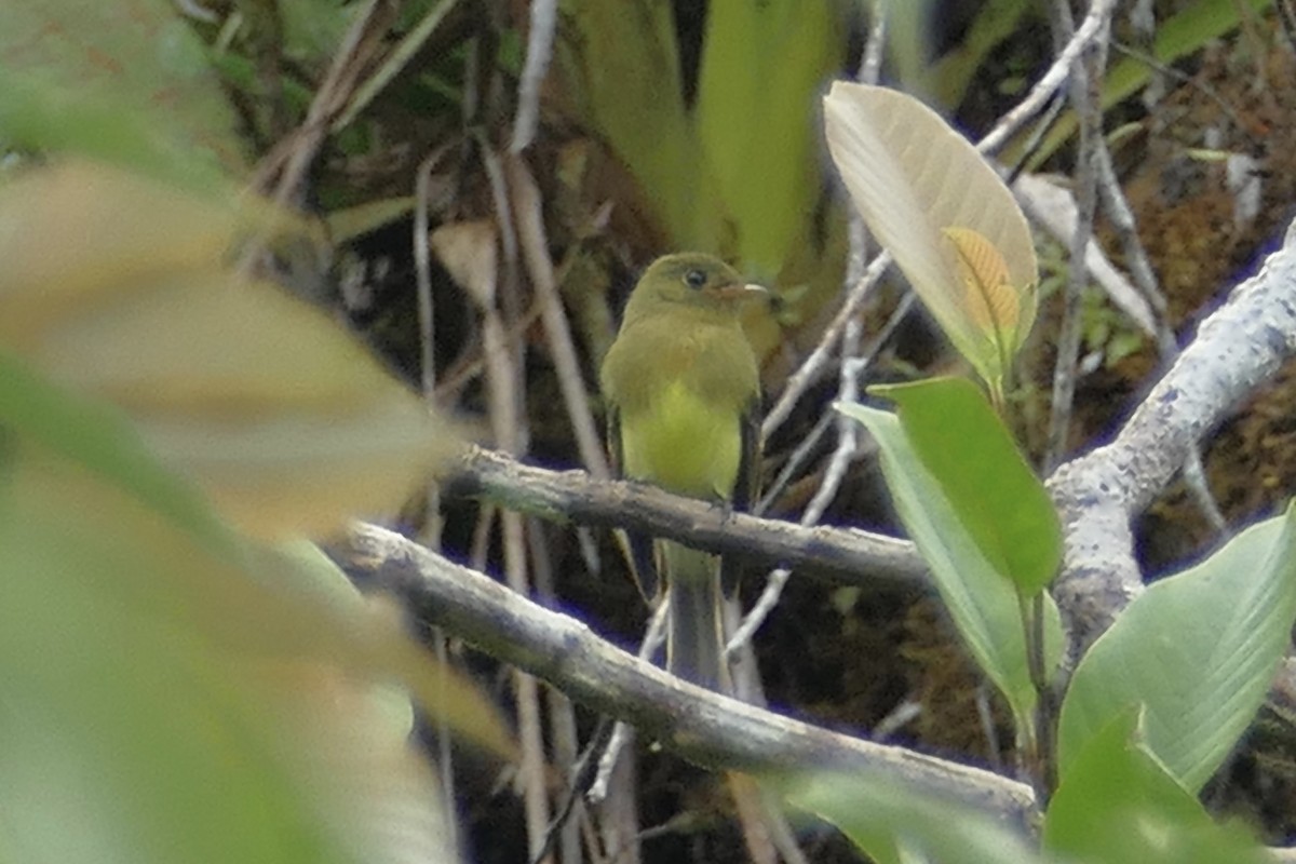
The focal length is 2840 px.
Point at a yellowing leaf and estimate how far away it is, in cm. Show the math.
Position in the image: (933, 203)
Opposite edges: (842, 82), (1018, 346)
Apparent size = sqrt((1018 - 842)^2 + (346 - 82)^2) = 317 px
Physical size ≈ 8.9 cm
Depth = focal length * physical size / apparent size = 2840 * 8.9 / 317 = 79.7 cm
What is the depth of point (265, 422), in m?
0.415
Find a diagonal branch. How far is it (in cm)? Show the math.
Position in the image: (649, 686)
Opposite edges: (333, 551), (1023, 825)
Apparent size = sqrt((1023 - 333)^2 + (825 - 551)^2) = 742 px
Physical size ≈ 22.2 cm
Depth = focal length * physical size / apparent size = 2840 * 22.2 / 742 = 85.0 cm
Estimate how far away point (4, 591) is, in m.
0.401
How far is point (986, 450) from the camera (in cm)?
67.8
